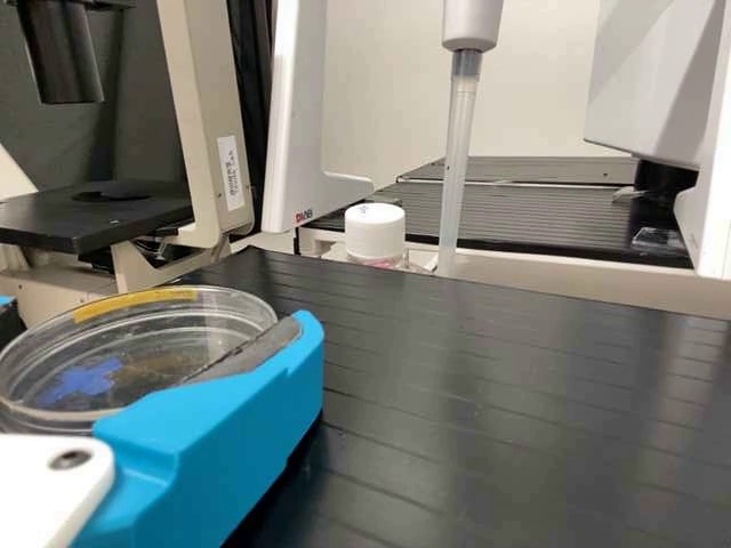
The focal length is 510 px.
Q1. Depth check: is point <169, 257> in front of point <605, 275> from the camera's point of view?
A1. Nope.

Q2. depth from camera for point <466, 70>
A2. 11.3 in.

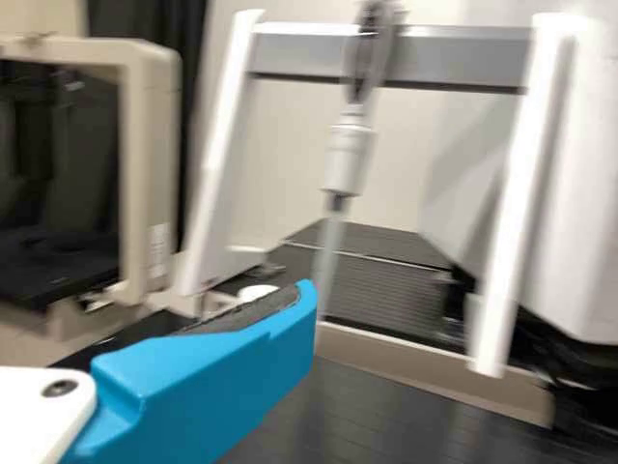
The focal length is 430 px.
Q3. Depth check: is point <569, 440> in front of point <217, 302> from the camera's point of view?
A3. Yep.

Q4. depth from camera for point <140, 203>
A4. 15.1 in.

